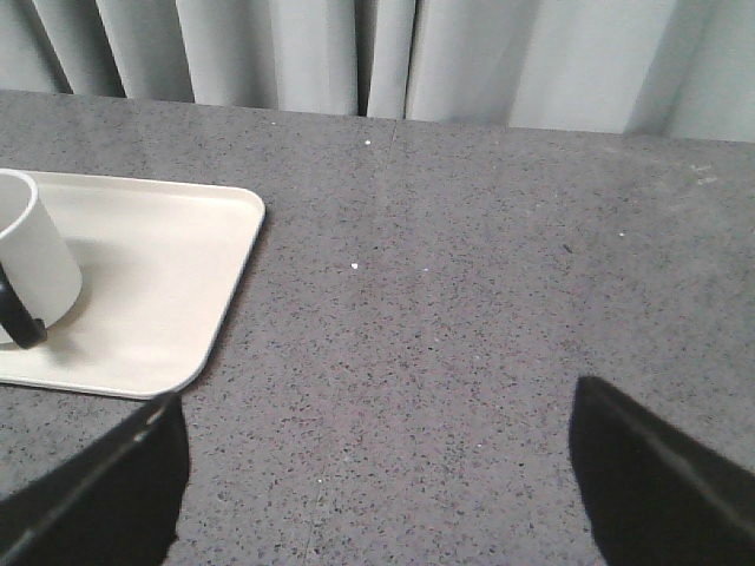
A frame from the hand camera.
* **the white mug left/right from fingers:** Left: 222 mm
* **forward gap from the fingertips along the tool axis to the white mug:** 257 mm
